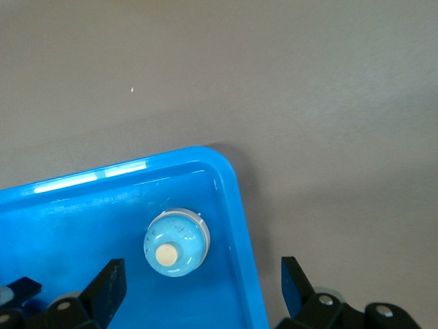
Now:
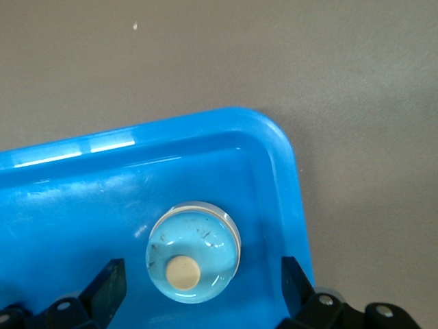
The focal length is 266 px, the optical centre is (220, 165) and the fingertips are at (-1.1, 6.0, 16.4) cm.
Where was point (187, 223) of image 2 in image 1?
[169, 223]
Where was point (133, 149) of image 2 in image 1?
[132, 175]
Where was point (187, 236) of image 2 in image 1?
[169, 231]
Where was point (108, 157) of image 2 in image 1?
[116, 180]
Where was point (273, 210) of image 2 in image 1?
[226, 214]
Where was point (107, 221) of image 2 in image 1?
[118, 224]
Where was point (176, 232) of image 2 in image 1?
[162, 228]
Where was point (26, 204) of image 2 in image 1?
[61, 214]
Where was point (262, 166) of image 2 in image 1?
[219, 184]
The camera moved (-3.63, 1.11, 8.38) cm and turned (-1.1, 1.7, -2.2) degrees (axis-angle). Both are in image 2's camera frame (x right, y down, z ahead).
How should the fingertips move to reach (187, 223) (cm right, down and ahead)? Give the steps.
In image 1: (169, 223)
Lens distortion: small
With the camera's turn undone = (169, 223) rotated by (1.1, -1.7, 2.2) degrees = (159, 216)
Shift in x = 159 - 187 = -28 px
Pixels from centre = 159 - 220 = -61 px
Depth = (focal length * move right - pixels from centre * move ahead) / shift = (266 * (-3.63) - (-61) * 8.38) / (-28) = (-965.58 - (-511.18)) / (-28) = -454.4 / (-28) = 16.2 cm
Right of the camera = (x - centre x) * depth / focal length = (187 - 220) * 16.2 / 266 = -2.0 cm
Down from the camera = (y - centre y) * depth / focal length = (223 - 165) * 16.2 / 266 = 3.5 cm
Offset = (right, down, depth) - fingertips = (-2.0, 3.5, 16.2) - (-1.1, 6.0, 16.4) = (-0.9, -2.5, -0.2) cm
Would closing now pinch that exact spot? no
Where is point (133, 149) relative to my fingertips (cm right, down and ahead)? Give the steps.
In image 1: (132, 175)
Lens distortion: small
With the camera's turn undone = (132, 175) rotated by (1.1, -1.7, 2.2) degrees = (123, 166)
Shift in y = 166 - 149 = 17 px
Pixels from centre = 166 - 165 = 1 px
Depth = (focal length * move down - pixels from centre * move ahead) / shift = (266 * 1.11 - 1 * 8.38) / 17 = (295.26 - 8.38) / 17 = 286.88 / 17 = 16.9 cm
Right of the camera = (x - centre x) * depth / focal length = (133 - 220) * 16.9 / 266 = -5.5 cm
Down from the camera = (y - centre y) * depth / focal length = (149 - 165) * 16.9 / 266 = -1.0 cm
Offset = (right, down, depth) - fingertips = (-5.5, -1.0, 16.9) - (-1.1, 6.0, 16.4) = (-4.4, -7.0, 0.5) cm
Would closing now pinch that exact spot? no
